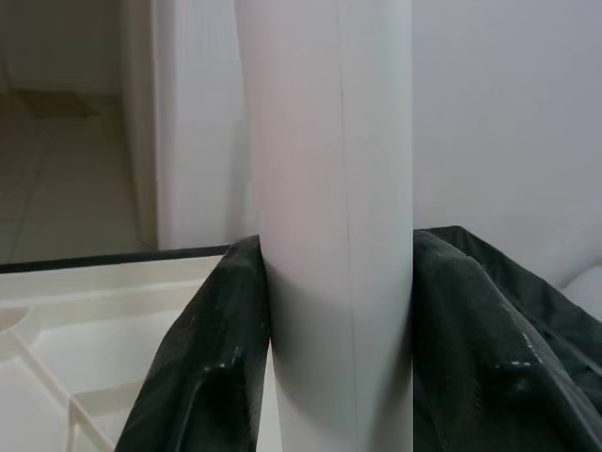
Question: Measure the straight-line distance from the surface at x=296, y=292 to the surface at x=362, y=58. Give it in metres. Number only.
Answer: 0.043

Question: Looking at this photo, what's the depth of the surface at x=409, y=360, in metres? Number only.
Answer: 0.079

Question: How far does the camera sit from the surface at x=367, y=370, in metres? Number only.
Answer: 0.074

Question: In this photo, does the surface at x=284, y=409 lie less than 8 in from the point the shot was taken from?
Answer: yep

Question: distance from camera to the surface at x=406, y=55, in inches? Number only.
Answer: 2.7

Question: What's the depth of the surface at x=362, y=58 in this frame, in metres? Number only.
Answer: 0.063

